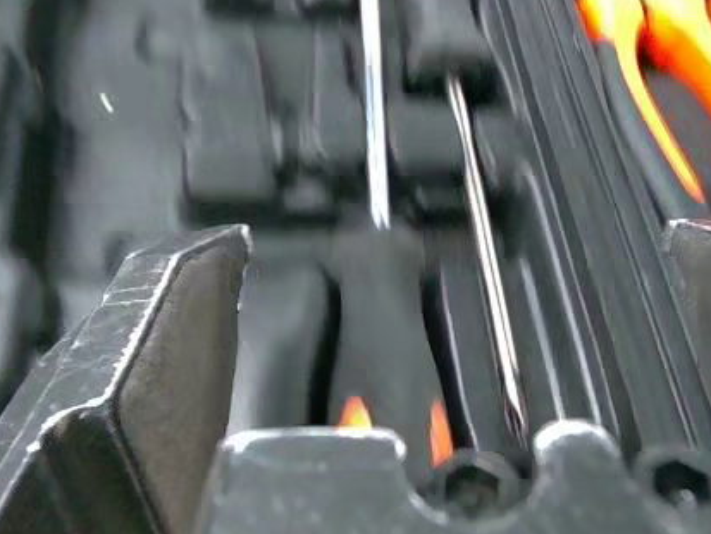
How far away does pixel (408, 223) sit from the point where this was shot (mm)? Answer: 156 millimetres.
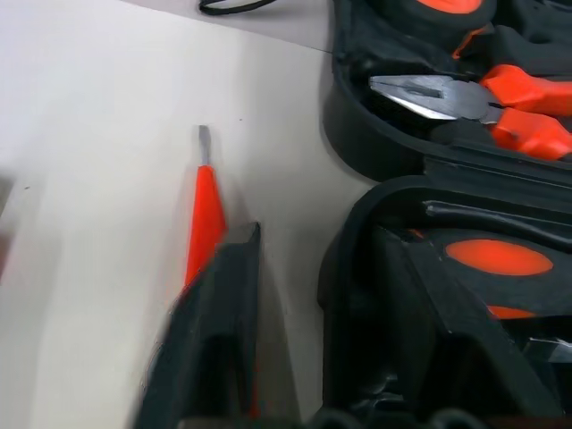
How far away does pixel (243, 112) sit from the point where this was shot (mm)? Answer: 129 millimetres.
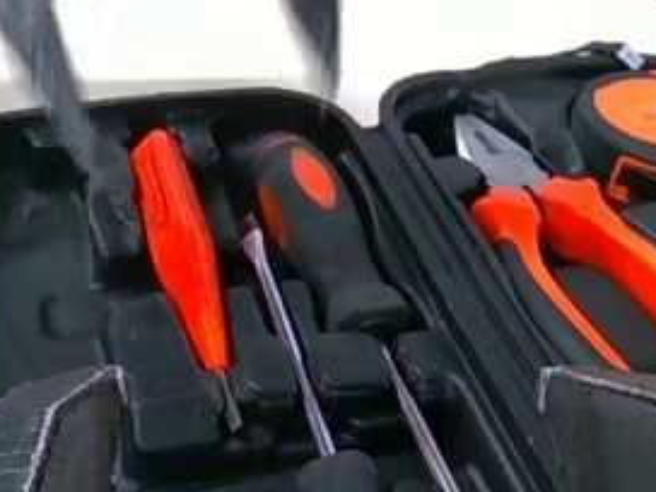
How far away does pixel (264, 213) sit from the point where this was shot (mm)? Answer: 288 millimetres.
